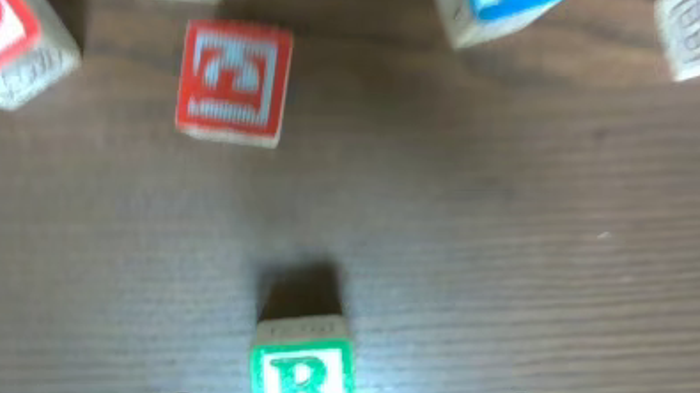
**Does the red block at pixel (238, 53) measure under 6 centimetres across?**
Yes

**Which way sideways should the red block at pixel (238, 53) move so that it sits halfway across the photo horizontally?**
Right

